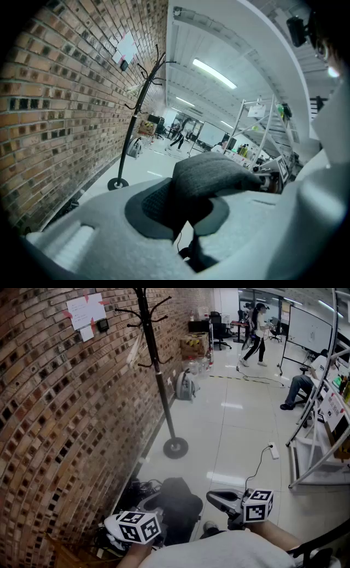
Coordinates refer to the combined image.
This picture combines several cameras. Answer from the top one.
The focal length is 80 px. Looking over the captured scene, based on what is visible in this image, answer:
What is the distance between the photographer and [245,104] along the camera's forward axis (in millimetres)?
1195

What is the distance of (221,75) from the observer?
141.4 centimetres

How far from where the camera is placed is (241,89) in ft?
6.329

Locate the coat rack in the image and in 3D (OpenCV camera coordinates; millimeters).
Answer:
[129,134], at (-469, -45, 803)

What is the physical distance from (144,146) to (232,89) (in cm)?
343.8

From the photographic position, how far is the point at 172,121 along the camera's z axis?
180.97 inches

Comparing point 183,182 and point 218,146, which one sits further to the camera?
point 218,146

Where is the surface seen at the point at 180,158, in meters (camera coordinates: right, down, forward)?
(0.211, 0.742, 3.119)

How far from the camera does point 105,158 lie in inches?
39.00

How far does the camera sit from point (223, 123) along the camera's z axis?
461.5 cm

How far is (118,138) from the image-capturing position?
47.56 inches

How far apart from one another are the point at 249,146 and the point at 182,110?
14.643 feet

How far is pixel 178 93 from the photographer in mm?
4098

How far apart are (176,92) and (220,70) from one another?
2738 millimetres

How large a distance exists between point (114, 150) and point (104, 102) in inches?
33.61

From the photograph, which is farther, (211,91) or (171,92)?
(171,92)

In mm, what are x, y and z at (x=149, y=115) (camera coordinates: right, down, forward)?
(-883, -788, 2717)

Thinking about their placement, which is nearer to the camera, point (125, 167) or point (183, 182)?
point (183, 182)
